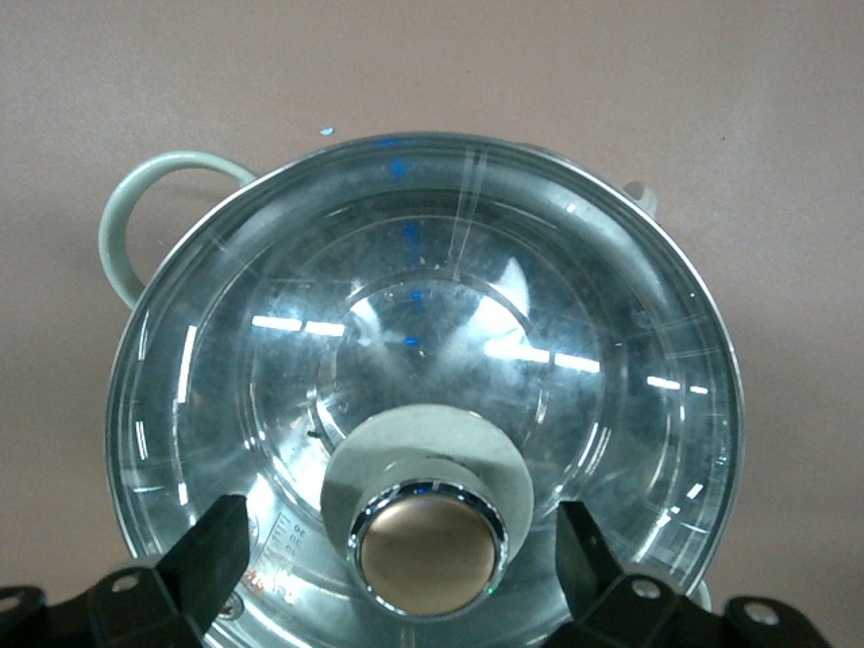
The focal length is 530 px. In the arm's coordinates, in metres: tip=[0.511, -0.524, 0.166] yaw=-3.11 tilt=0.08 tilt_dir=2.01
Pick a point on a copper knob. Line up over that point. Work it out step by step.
Copper knob: pixel (429, 551)
Spot straight below the gripper: (403, 527)
Offset right in the image ~ 0.008 m
Offset up in the image ~ 0.006 m (measured in the arm's xy plane; from this camera angle, the point appears below the landing spot)
Image right, in the arm's axes = (cos(yaw), sin(yaw)) = (cos(-3.11), sin(-3.11)) = (-1.000, -0.032)
Image up, in the arm's axes = (-sin(yaw), cos(yaw)) = (0.032, -1.000)
Move = offset right * image right + offset up * image up = 0.008 * (-1.000, -0.032) + 0.006 * (0.032, -1.000) = (-0.008, -0.006) m
Goal = tip + move = (0.511, -0.524) + (-0.008, -0.006) = (0.503, -0.530) m
Length of the move = sqrt((-0.008)**2 + (-0.006)**2) = 0.010 m
Lined up before the move (within 0.02 m)? 0.010 < 0.02, so yes
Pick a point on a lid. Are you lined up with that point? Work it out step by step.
Lid: pixel (405, 270)
Spot straight below the gripper: (403, 527)
Offset right in the image ~ 0.000 m
Offset up in the image ~ 0.075 m
Image right, in the arm's axes = (cos(yaw), sin(yaw)) = (cos(-3.11), sin(-3.11)) = (-1.000, -0.032)
Image up, in the arm's axes = (-sin(yaw), cos(yaw)) = (0.032, -1.000)
Move = offset right * image right + offset up * image up = 0.000 * (-1.000, -0.032) + 0.075 * (0.032, -1.000) = (0.002, -0.075) m
Goal = tip + move = (0.511, -0.524) + (0.002, -0.075) = (0.513, -0.599) m
Length of the move = sqrt(0.002**2 + (-0.075)**2) = 0.075 m
Lined up (within 0.02 m)? 0.075 >= 0.02, so no
